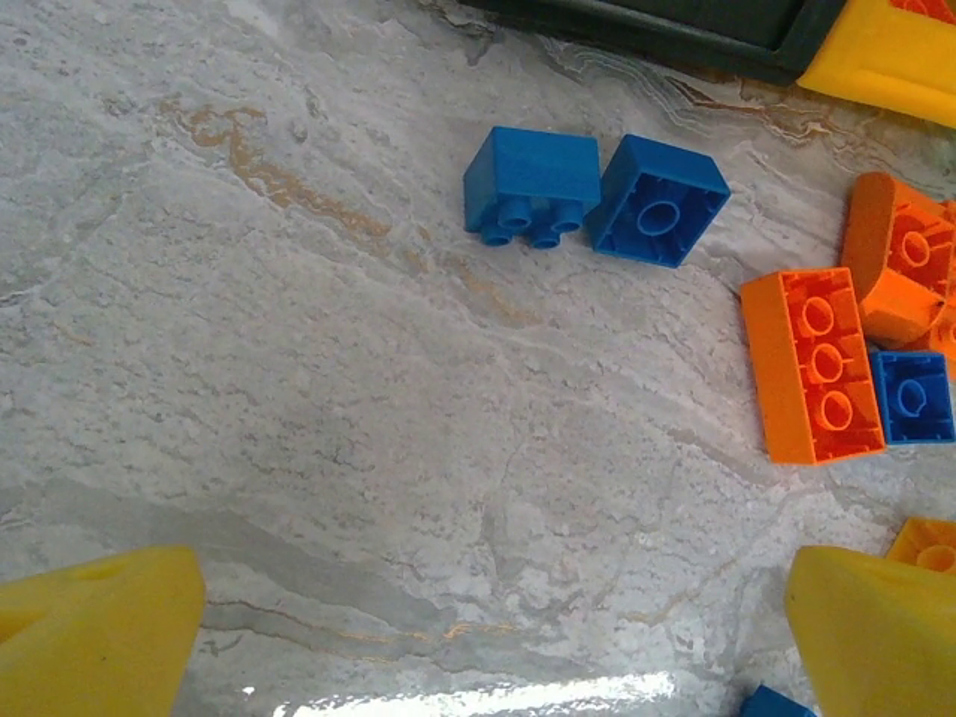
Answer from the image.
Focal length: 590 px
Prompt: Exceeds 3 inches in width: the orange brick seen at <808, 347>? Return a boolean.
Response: false

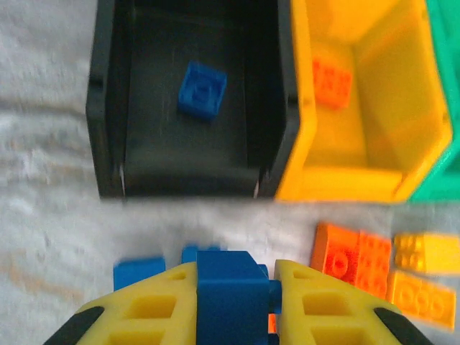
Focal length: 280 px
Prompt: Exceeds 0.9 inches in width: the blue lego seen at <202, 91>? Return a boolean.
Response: true

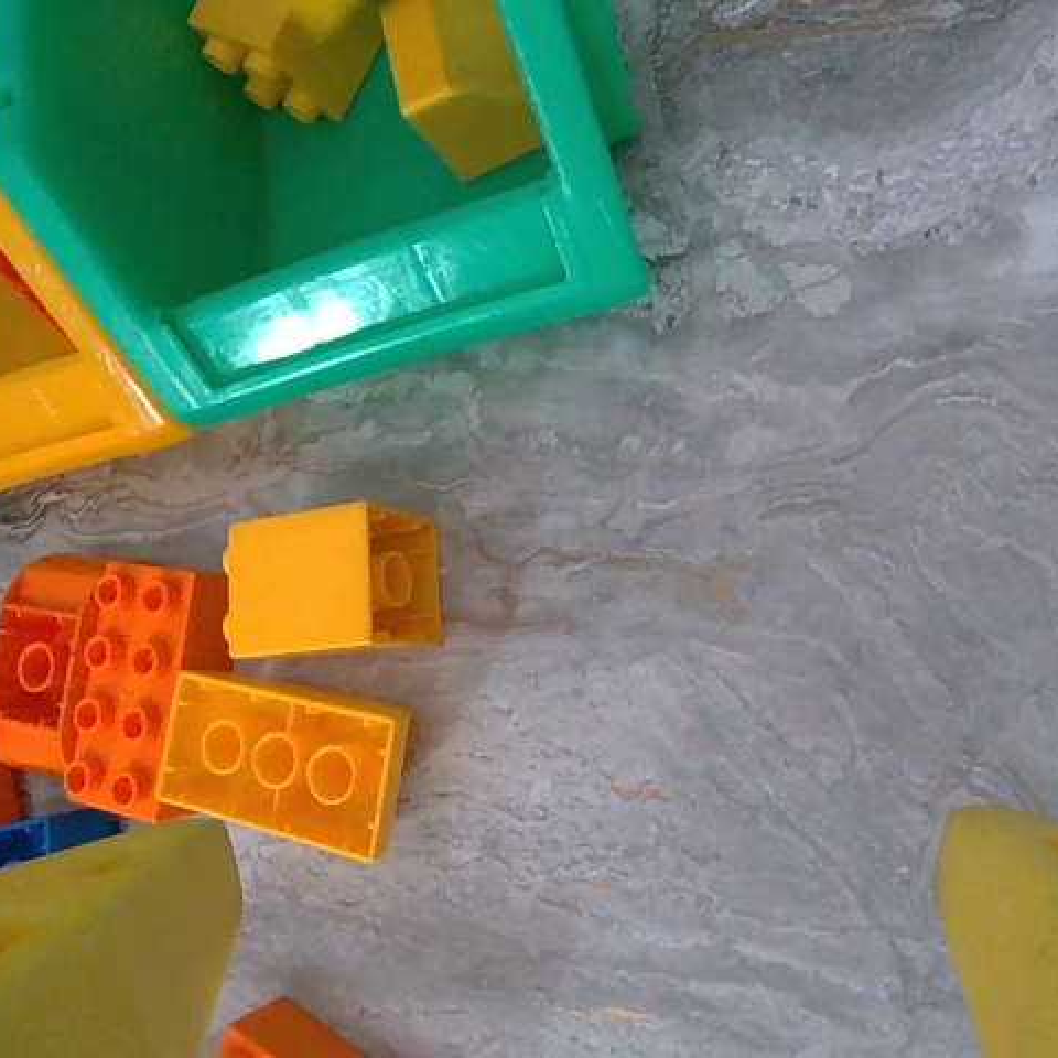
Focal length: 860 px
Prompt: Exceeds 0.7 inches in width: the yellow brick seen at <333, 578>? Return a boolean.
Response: true

